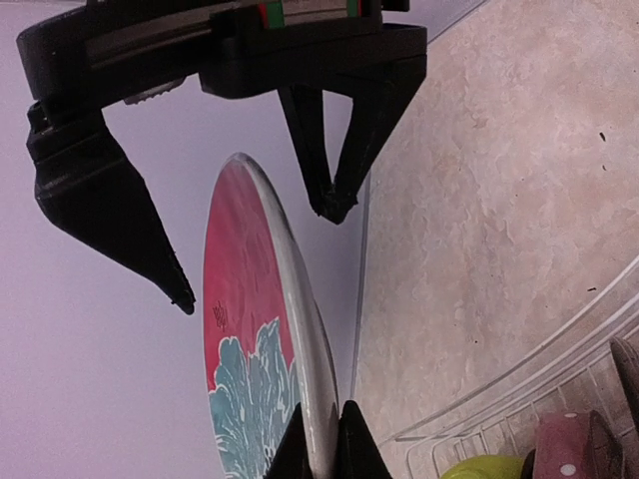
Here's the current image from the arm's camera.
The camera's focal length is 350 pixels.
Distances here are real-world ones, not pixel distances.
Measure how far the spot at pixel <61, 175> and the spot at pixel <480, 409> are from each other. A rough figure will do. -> Best guess: 37 cm.
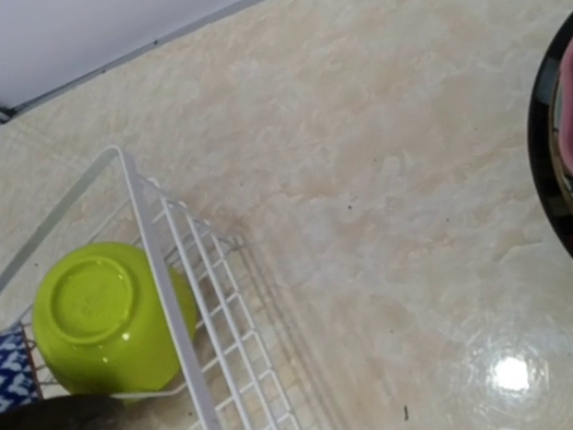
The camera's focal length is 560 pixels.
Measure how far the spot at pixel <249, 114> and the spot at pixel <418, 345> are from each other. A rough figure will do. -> Best guess: 25 cm.
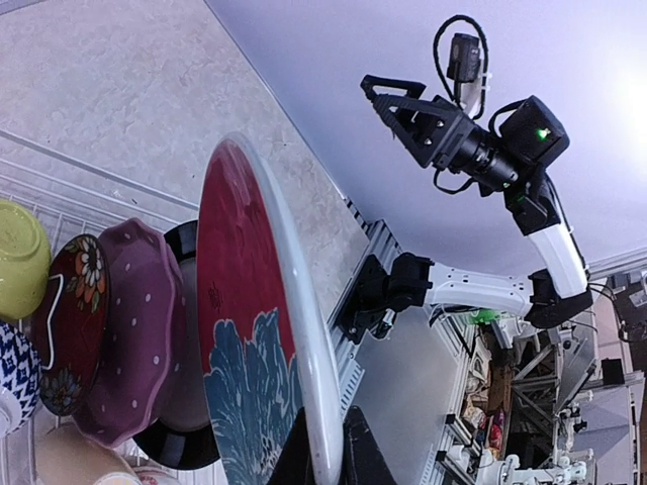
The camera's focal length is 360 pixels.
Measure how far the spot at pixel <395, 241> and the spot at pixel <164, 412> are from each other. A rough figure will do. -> Best guess: 70 cm.
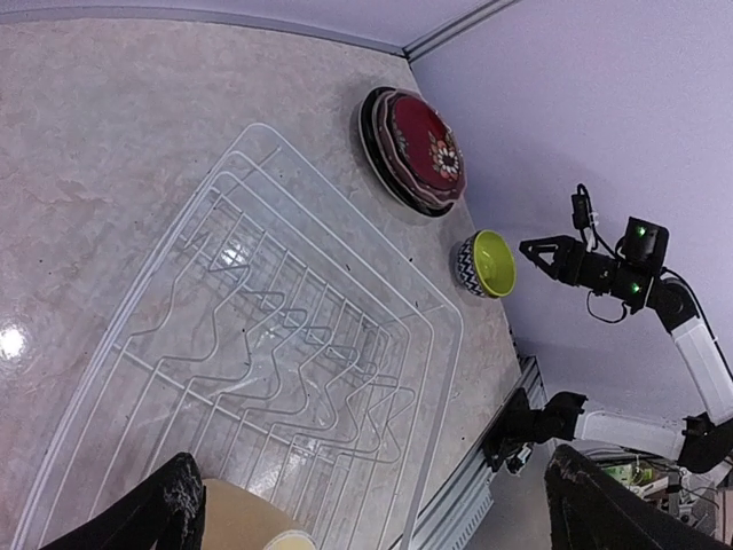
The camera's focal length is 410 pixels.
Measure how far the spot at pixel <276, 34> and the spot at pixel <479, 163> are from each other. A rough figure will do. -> Best guess: 49 cm.
